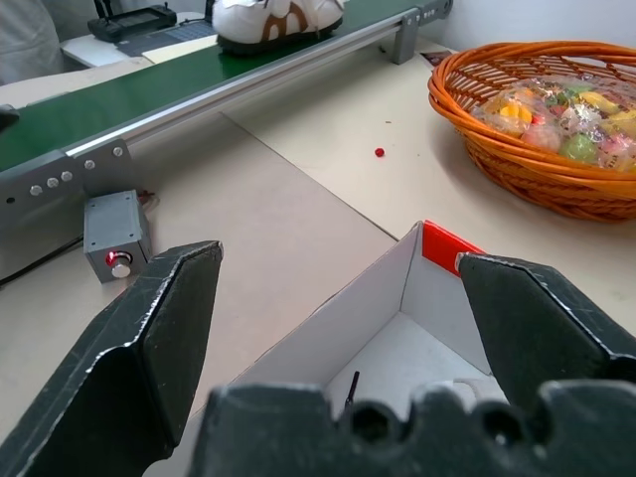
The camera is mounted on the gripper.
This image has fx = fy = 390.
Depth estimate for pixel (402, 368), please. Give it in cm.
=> The depth is 23.6 centimetres.
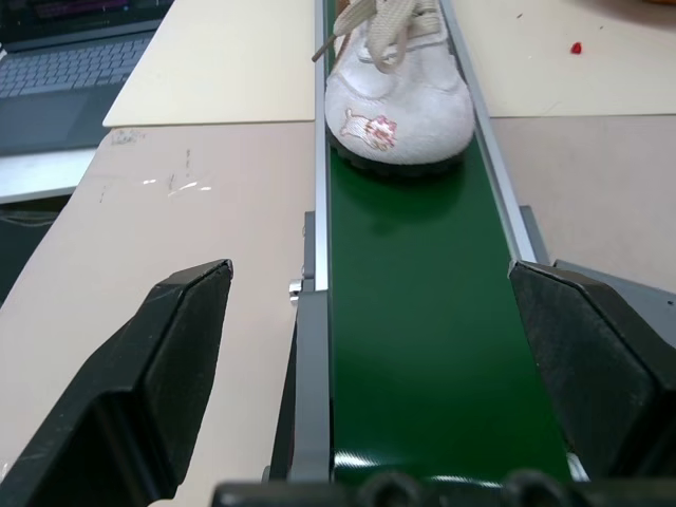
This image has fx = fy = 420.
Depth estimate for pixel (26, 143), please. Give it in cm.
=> The depth is 51.9 centimetres.
